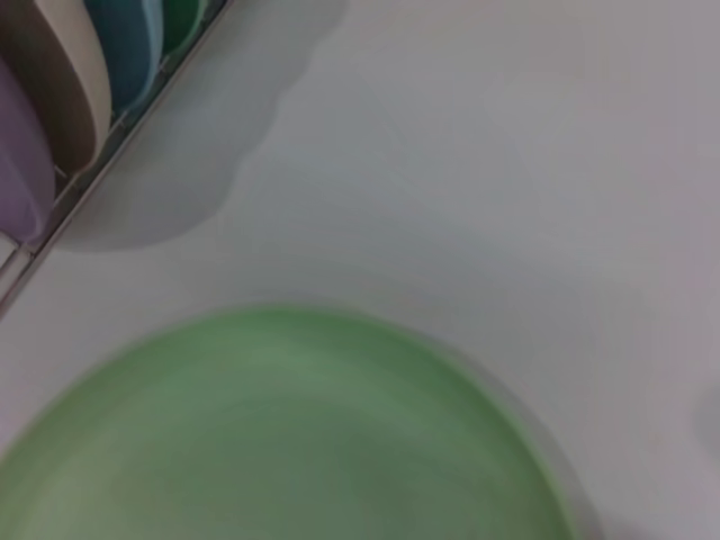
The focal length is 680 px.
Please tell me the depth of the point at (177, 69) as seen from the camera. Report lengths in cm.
39.3cm.
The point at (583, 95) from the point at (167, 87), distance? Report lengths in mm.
234mm.
